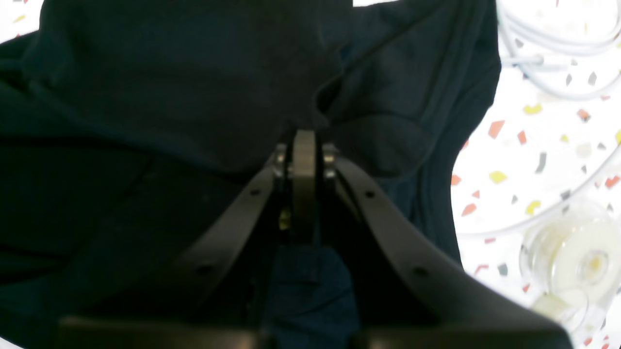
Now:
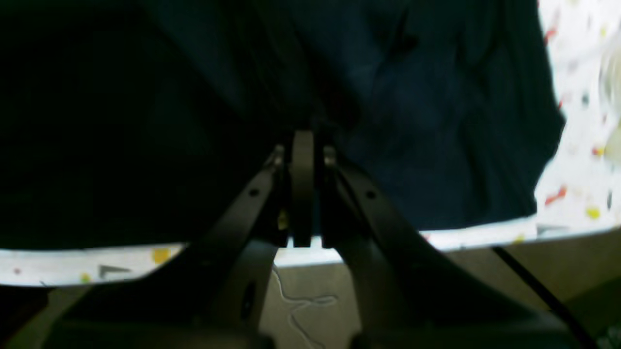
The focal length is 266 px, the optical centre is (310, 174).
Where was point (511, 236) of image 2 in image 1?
out of view
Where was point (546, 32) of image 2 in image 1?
[465, 212]
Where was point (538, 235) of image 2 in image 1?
out of view
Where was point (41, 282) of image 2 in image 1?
out of view
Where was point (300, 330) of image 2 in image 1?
out of view
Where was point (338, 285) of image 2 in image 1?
out of view
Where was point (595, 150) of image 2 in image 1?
hidden
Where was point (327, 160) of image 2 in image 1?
on the gripper
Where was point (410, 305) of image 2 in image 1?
on the gripper
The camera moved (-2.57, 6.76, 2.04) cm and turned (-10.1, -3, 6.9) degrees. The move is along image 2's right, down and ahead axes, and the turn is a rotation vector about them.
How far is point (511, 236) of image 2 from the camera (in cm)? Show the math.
Match in image 1: out of view, so can't triangulate
Depth by eye ≈ 19.3 cm
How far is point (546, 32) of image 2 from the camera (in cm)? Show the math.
Match in image 1: (465, 212)
Lens distortion: small
With the camera's turn undone = (465, 212) rotated by (10.1, 3, -6.9) degrees = (484, 145)
Shift in y = 145 - 32 = 113 px
Pixels from centre = 145 - 174 = -29 px
Depth = (focal length · move down - pixels from centre · move ahead) / shift = (266 · 6.76 - (-29) · 2.04) / 113 = (1798.16 - (-59.16)) / 113 = 1857.32 / 113 = 16.4 cm
